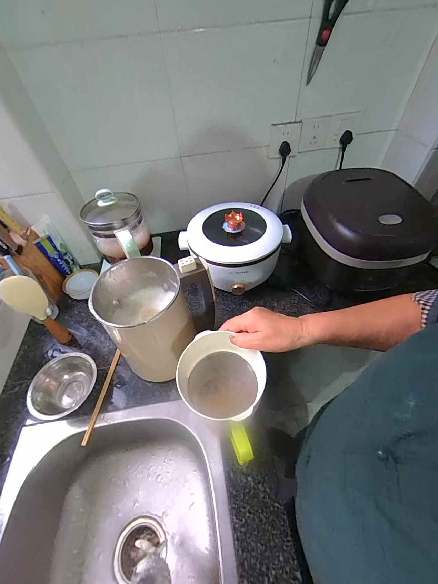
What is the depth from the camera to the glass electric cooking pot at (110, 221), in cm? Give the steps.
Edges: (98, 190), (124, 259)
Real size parallel to the image plane ≈ 19.9 cm
Size in the image = sqrt((124 - 98)^2 + (259 - 190)^2) = 74 px
Focal length ≈ 250 px
Depth = focal length * real size / size in the image = 250 * 19.9 / 74 = 67.2 cm
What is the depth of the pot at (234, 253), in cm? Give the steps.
Edges: (201, 210), (268, 278)
Real size parallel to the image plane ≈ 26.9 cm
Size in the image = sqrt((268 - 201)^2 + (278 - 210)^2) = 95 px
Depth = focal length * real size / size in the image = 250 * 26.9 / 95 = 70.8 cm
